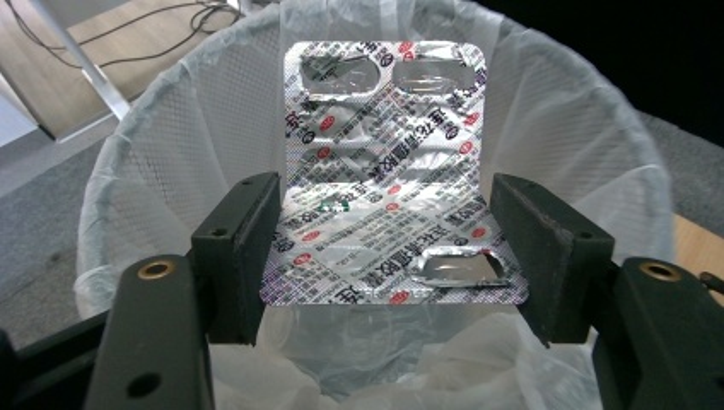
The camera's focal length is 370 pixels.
So how far away from us is the spot at (704, 236) in this picture? Use m. Along the camera's viewing axis, the spot at (704, 236) is 0.416 m out.
Measure how far the spot at (139, 287) and the pale plastic bag located at (178, 163) are from each other. Use m. The 3D distance between the spot at (139, 287) and the pale plastic bag located at (178, 163) comes to 0.150 m.
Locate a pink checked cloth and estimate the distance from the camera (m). I'd need a view that shows the pink checked cloth, and this one doesn't.
Are the camera and the foil pill sheet less than 0.1 m apart? Answer yes or no. no
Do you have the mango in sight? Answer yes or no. no
Where in the image can you see the bin? (566, 128)
